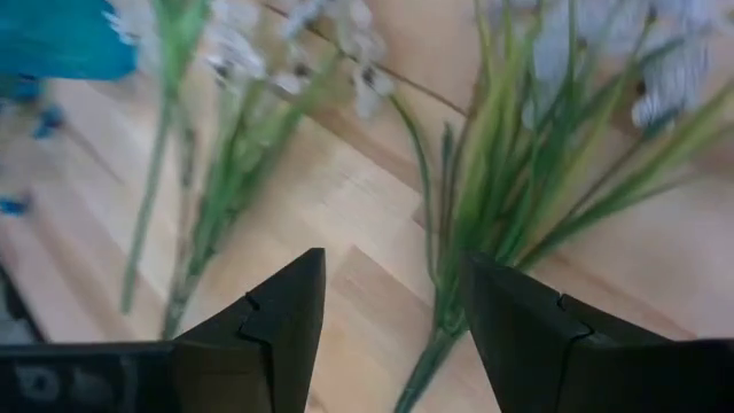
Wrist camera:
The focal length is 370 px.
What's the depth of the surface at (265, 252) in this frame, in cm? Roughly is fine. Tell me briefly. Measured from the camera, the surface at (265, 252) is 23 centimeters away.
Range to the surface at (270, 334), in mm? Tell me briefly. The surface at (270, 334) sits 62 millimeters from the camera.
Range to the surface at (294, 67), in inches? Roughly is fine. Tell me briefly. Looking through the camera, the surface at (294, 67) is about 9 inches away.
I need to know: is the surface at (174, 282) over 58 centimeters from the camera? No
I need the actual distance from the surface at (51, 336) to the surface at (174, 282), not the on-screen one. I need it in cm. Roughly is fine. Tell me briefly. The Euclidean distance from the surface at (51, 336) to the surface at (174, 282) measures 20 centimeters.
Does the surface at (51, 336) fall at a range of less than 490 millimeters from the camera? Yes
